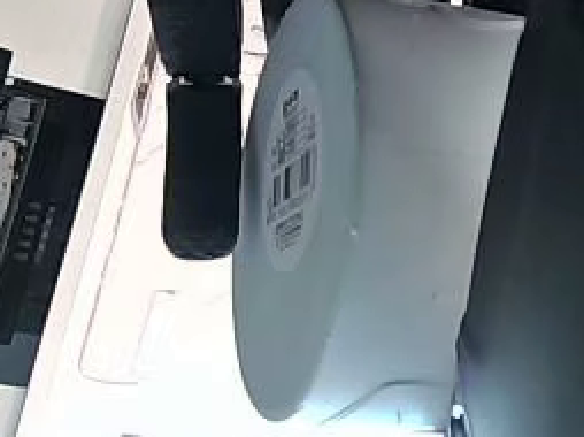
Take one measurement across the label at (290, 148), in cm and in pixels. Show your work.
Real size: about 3.1 cm
Edges: (290, 74), (290, 267)
Size in pixels = 267 - 74 = 193 px
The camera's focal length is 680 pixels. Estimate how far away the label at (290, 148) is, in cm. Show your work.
Depth = focal length * real size / size in pixels = 680 * 3.1 / 193 = 10.9 cm
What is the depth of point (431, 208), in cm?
8.4
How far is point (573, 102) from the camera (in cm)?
5.3
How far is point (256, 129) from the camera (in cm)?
13.1
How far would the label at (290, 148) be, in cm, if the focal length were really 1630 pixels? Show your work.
Depth = focal length * real size / size in pixels = 1630 * 3.1 / 193 = 26.2 cm
